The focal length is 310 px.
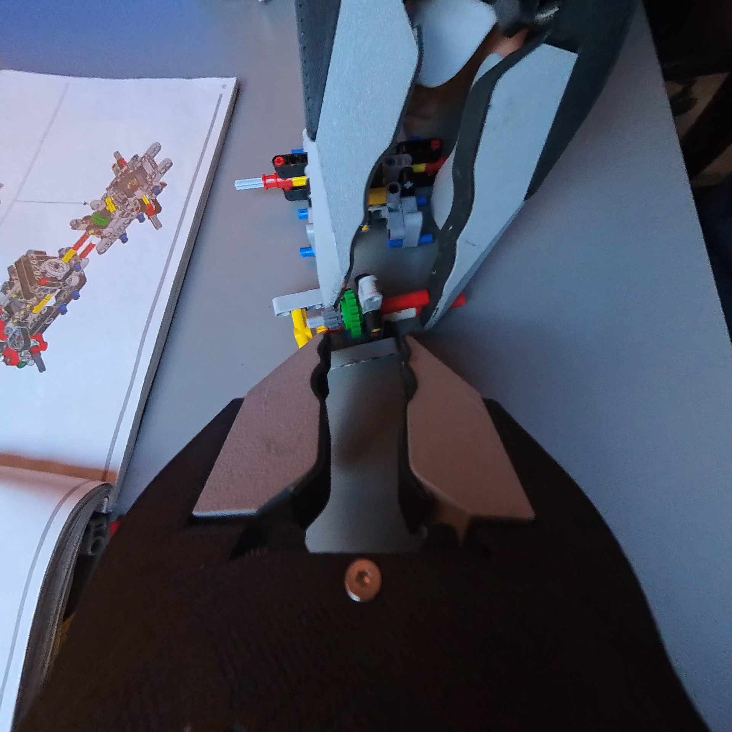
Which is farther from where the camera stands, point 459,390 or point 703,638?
point 703,638

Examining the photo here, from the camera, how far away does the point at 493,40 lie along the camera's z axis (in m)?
0.112

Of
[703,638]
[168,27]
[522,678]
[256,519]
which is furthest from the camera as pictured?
[168,27]

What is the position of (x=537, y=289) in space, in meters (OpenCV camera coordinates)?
(0.088, -0.040, 0.158)

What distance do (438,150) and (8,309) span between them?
25.3 cm

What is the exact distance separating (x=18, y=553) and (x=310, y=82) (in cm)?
20.7

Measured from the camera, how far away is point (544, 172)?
0.364 feet

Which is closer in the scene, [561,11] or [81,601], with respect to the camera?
[81,601]

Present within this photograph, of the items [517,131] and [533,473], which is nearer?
[533,473]

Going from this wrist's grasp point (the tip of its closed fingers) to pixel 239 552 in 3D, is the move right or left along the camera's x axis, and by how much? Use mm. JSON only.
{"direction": "left", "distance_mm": 24}

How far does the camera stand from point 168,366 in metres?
0.165

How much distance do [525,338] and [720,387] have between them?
0.086 metres

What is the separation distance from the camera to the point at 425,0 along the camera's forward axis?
0.099 m

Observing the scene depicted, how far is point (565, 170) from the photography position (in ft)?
0.571

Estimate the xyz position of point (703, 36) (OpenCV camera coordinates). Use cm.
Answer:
(24.1, -23.5, 21.9)

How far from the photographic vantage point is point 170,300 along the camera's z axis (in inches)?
6.67

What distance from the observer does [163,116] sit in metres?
0.204

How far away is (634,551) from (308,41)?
0.214 m

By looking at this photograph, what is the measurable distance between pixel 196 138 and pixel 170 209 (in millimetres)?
55

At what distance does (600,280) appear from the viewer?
0.157 m

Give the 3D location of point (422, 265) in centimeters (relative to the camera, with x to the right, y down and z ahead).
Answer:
(3.1, -5.4, 16.7)

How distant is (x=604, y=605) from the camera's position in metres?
0.050

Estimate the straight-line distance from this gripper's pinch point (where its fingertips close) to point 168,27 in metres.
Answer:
0.290

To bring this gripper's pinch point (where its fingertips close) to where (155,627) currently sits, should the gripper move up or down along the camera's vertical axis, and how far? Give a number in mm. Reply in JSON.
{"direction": "down", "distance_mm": 53}

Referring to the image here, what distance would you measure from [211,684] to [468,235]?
0.137 m

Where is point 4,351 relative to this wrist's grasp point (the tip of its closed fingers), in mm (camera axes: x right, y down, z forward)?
(-197, 7, 15)

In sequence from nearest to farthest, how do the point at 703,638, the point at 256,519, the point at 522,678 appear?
the point at 522,678, the point at 256,519, the point at 703,638
